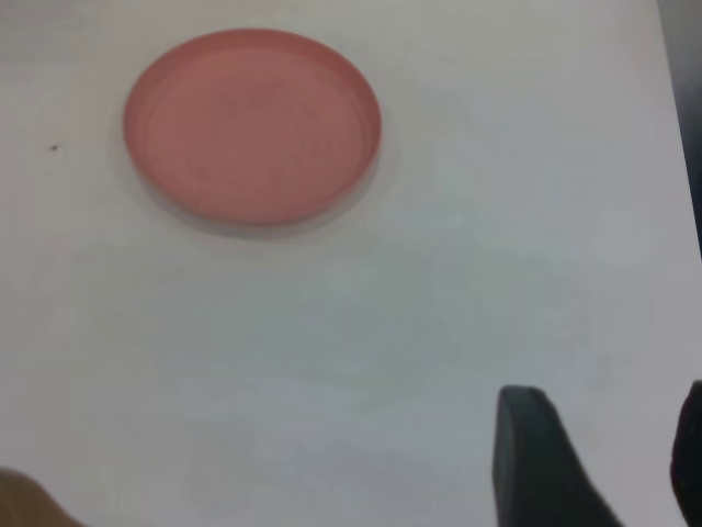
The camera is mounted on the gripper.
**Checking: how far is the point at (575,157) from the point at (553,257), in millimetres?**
105

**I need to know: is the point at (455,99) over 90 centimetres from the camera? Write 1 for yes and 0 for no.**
0

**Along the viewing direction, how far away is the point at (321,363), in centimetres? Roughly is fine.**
45

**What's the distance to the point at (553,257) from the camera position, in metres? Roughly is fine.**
0.51

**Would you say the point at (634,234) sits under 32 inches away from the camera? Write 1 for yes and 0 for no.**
1

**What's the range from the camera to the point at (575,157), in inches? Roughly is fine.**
22

